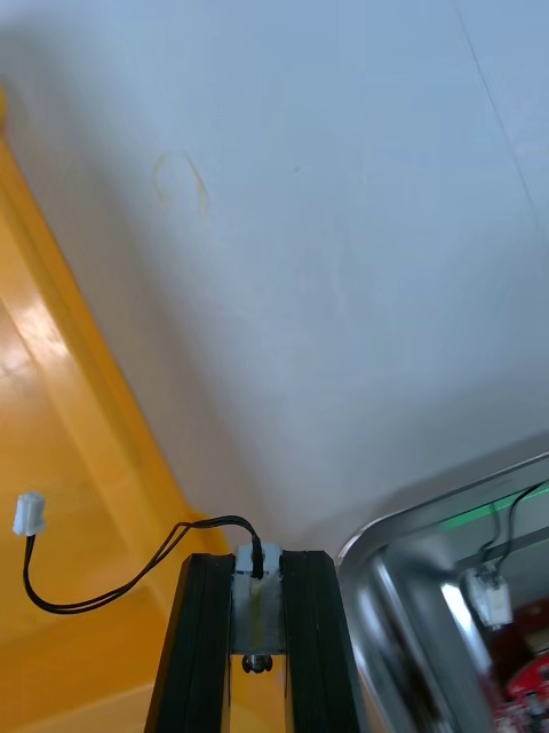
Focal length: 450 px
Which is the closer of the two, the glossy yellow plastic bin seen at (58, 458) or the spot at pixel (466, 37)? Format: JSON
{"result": "spot at pixel (466, 37)"}
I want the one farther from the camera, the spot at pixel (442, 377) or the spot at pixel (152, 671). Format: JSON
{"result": "spot at pixel (442, 377)"}
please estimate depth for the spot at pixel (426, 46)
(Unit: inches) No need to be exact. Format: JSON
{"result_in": 8}
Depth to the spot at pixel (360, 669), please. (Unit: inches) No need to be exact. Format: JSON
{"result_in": 8}
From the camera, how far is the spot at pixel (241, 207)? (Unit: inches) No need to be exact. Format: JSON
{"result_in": 8}
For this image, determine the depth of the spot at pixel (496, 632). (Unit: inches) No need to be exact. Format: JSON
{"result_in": 9}
